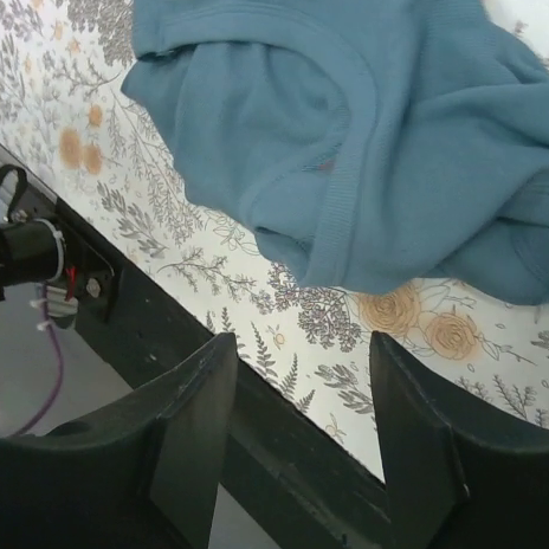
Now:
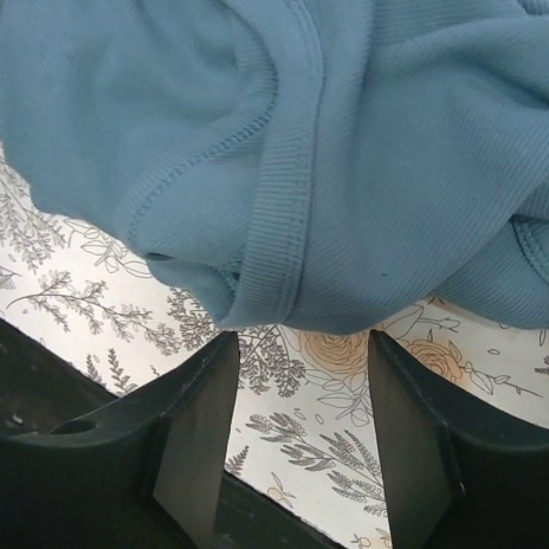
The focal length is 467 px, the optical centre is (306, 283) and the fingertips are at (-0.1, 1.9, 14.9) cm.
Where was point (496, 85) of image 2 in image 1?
[493, 128]
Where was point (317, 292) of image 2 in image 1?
[361, 259]
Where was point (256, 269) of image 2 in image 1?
[323, 241]
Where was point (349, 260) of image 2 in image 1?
[382, 240]
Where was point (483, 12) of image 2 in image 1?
[488, 79]
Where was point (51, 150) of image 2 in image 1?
[205, 161]
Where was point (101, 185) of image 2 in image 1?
[232, 185]
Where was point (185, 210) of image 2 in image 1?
[283, 201]
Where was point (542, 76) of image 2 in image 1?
[524, 123]
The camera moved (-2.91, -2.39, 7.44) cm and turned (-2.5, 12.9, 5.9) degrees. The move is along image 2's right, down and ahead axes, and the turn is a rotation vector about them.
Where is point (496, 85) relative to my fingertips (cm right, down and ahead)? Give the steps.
Match in image 1: (493, 128)
Lens distortion: small
Corrected for the turn = (493, 128) rotated by (2.5, -12.9, -5.9) degrees = (365, 102)
Disparity in x = 365 - 496 = -131 px
Pixels from centre = 365 - 306 = 59 px
Depth = (focal length * move right - pixels from centre * move ahead) / disparity = (467 * (-2.91) - 59 * 7.44) / (-131) = (-1358.97 - 438.96) / (-131) = -1797.93 / (-131) = 13.7 cm
Right of the camera = (x - centre x) * depth / focal length = (496 - 306) * 13.7 / 467 = 5.6 cm
Down from the camera = (y - centre y) * depth / focal length = (85 - 283) * 13.7 / 467 = -5.8 cm
From the fingertips = (right, down, depth) - fingertips = (5.6, -5.8, 13.7) - (-0.1, 1.9, 14.9) = (5.7, -7.7, -1.2) cm
Would closing now pinch that exact spot? no
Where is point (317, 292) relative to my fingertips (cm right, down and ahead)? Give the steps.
Match in image 1: (361, 259)
Lens distortion: small
Corrected for the turn = (361, 259) rotated by (2.5, -12.9, -5.9) degrees = (252, 238)
Disparity in x = 252 - 317 = -65 px
Pixels from centre = 252 - 306 = -54 px
Depth = (focal length * move right - pixels from centre * move ahead) / disparity = (467 * (-2.91) - (-54) * 7.44) / (-65) = (-1358.97 - (-401.76)) / (-65) = -957.21 / (-65) = 14.7 cm
Right of the camera = (x - centre x) * depth / focal length = (317 - 306) * 14.7 / 467 = 0.3 cm
Down from the camera = (y - centre y) * depth / focal length = (292 - 283) * 14.7 / 467 = 0.3 cm
From the fingertips = (right, down, depth) - fingertips = (0.3, 0.3, 14.7) - (-0.1, 1.9, 14.9) = (0.4, -1.6, -0.2) cm
Would closing now pinch that exact spot? maybe
